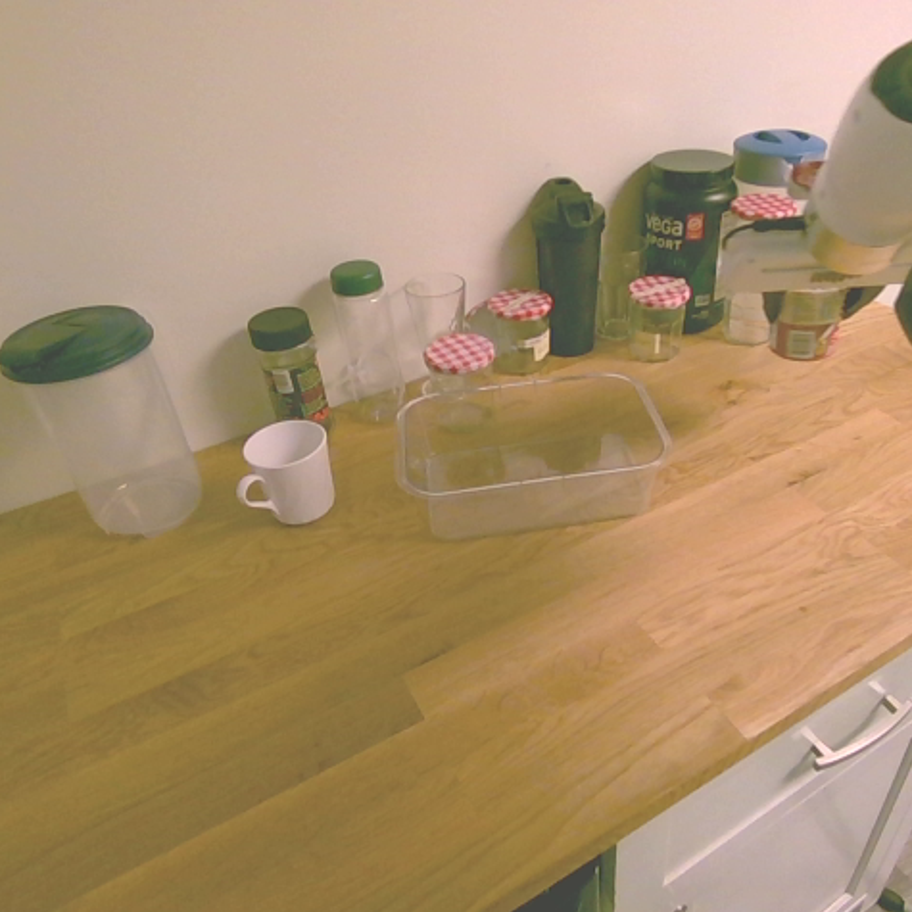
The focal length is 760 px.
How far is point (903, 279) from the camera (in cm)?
68.7
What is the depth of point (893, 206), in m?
0.529
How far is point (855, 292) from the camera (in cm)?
74.7
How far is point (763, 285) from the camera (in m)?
0.701
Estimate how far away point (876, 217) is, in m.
0.551
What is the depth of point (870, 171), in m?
0.513
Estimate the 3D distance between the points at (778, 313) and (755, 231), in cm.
16.1
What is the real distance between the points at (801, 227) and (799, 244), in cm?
1.6
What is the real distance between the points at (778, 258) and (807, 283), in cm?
6.2
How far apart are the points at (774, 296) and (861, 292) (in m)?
0.081
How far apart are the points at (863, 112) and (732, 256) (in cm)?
19.1
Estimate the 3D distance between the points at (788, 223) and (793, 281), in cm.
7.9
